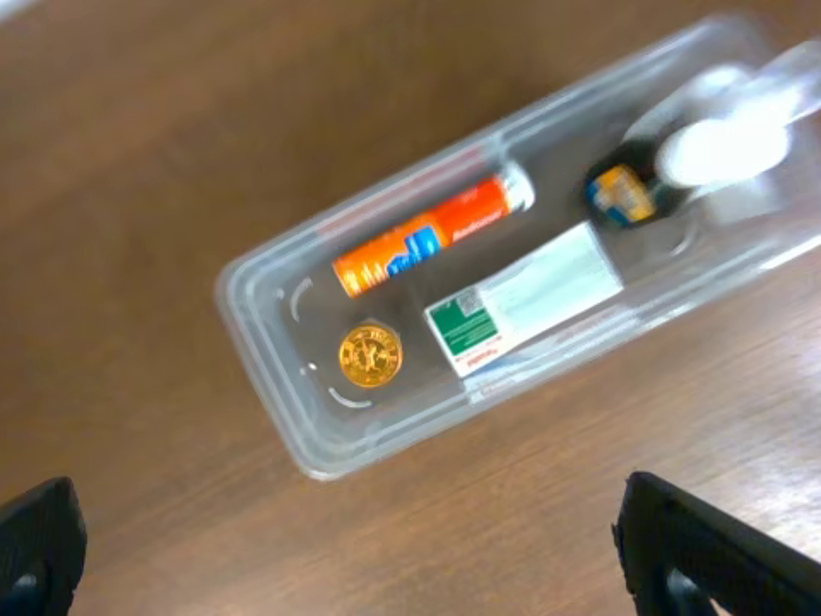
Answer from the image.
**Question:** how far to the container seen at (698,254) from the fingertips
Reply in plain English.
**Answer:** Close to 38.5cm.

